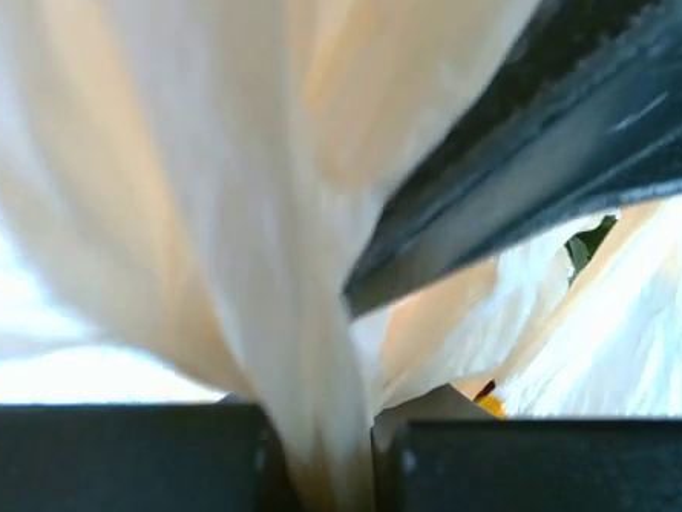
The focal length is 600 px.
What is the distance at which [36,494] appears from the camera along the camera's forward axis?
0.033 metres

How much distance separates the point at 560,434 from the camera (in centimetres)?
3.5

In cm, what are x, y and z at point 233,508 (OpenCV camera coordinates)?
(-0.6, 1.3, 3.3)

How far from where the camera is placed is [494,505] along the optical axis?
0.032 m

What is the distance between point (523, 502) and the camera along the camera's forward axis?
0.032 meters

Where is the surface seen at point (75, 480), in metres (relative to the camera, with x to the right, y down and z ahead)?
(-0.014, 0.012, 0.034)

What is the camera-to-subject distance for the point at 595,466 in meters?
0.033

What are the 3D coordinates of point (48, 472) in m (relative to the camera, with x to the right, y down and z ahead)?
(-0.016, 0.012, 0.034)

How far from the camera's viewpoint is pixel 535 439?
0.114ft

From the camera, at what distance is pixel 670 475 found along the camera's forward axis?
33 mm

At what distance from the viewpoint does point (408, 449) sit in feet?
0.113

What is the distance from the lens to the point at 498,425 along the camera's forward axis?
0.035 metres
